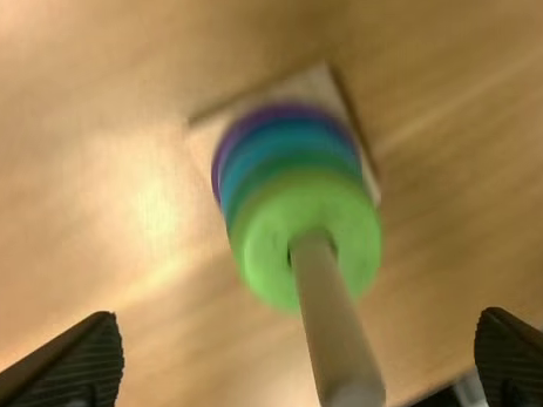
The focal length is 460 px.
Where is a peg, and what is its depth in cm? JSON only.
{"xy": [337, 355], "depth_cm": 9.9}
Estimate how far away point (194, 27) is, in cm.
24.2
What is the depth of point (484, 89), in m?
0.27
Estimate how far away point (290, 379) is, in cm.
31.8
